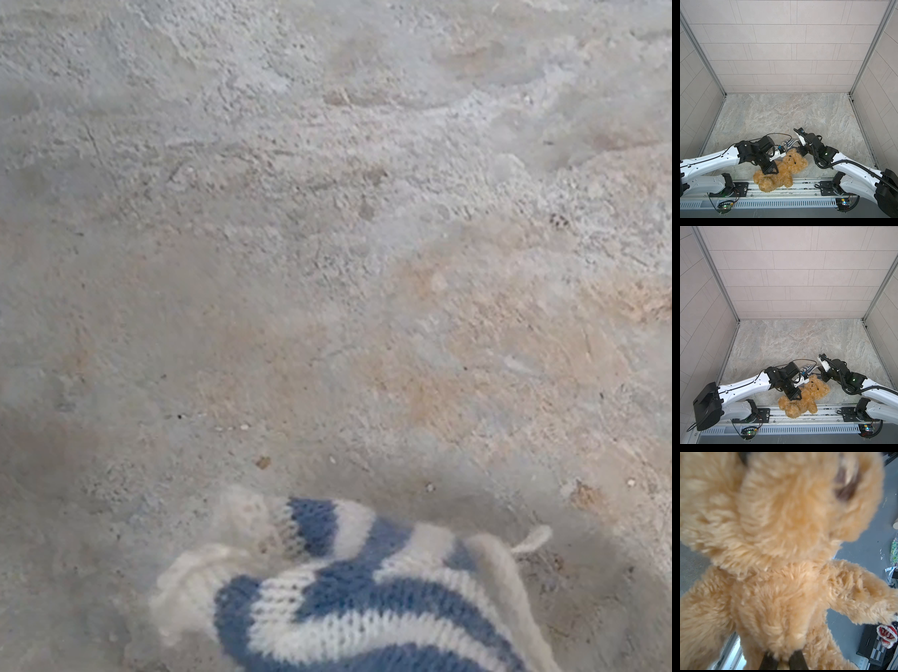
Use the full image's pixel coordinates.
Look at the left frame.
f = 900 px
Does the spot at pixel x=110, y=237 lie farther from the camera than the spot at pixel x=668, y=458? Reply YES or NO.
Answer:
YES
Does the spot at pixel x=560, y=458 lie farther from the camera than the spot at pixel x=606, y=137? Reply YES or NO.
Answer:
NO
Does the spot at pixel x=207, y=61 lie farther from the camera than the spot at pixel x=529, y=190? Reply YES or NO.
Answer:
YES
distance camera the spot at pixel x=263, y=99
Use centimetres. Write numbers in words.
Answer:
thirty-two centimetres
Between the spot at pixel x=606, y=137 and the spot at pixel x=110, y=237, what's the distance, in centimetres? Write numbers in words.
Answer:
sixteen centimetres
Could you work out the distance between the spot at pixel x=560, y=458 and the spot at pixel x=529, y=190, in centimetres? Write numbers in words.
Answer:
nine centimetres
